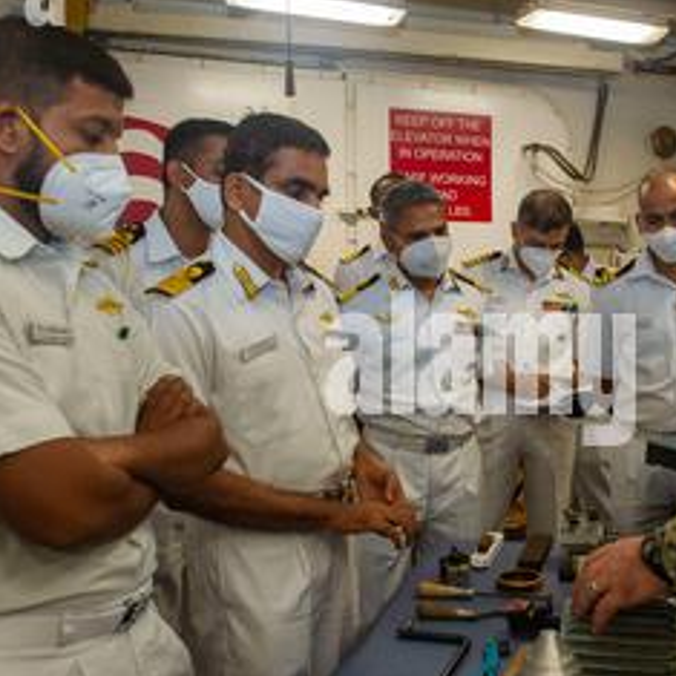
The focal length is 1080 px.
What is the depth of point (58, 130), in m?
1.378
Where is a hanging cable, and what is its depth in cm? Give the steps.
Pixel: (591, 148)
Edges: (562, 171), (608, 84)
Apparent size = sqrt((608 - 562)^2 + (171 - 84)^2) = 98 px
Real size ≈ 45.4 cm
Distance from the camera = focal length * real size / apparent size = 1080 * 45.4 / 98 = 500.3 cm
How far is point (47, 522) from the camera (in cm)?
123.8
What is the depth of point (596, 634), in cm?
124.3
